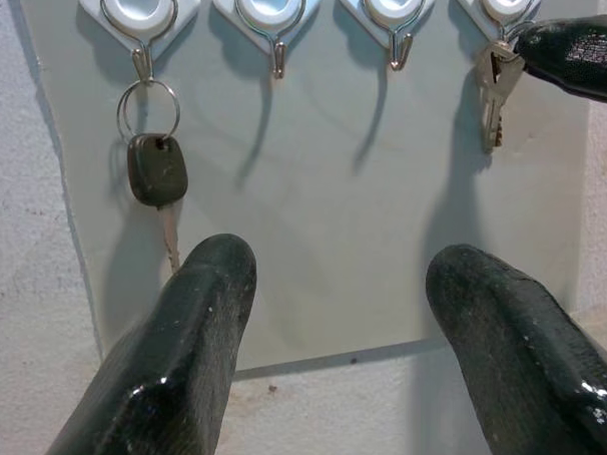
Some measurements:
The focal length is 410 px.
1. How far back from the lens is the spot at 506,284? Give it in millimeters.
74 millimeters
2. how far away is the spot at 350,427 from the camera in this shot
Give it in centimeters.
25.8 centimeters
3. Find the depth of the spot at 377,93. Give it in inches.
8.3 inches
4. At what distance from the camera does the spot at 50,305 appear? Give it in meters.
0.208 meters
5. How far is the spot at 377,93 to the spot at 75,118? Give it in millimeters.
146 millimeters
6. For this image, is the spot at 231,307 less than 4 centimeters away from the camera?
no
